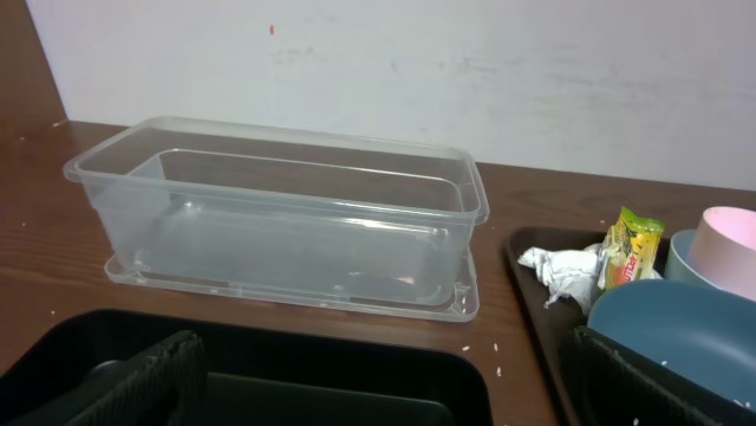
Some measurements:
Bucketing x into two bins where bin 0 is the left half, which does the pink cup fall in, column 0 or column 1? column 1
Should a centred tool travel towards or away from the right side of the frame to grab the pink cup? towards
